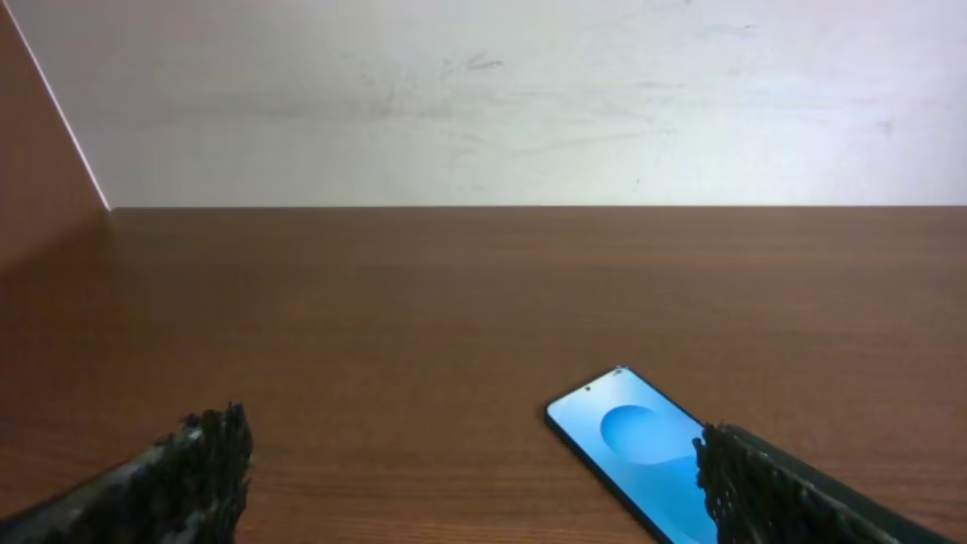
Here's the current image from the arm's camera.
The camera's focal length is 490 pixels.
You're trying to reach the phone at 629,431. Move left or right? Right, no doubt.
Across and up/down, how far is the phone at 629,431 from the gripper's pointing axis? You'd move 9.0 centimetres to the right and 14.9 centimetres down.
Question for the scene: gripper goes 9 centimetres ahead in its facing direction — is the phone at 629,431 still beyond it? yes
